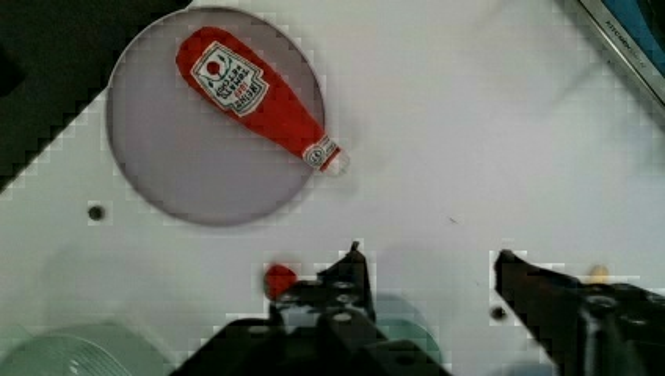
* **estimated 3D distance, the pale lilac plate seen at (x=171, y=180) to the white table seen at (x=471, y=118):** 13.5 inches
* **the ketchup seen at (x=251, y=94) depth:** 19.4 inches
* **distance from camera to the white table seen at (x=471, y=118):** 21.8 inches
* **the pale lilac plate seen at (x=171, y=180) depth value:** 21.0 inches
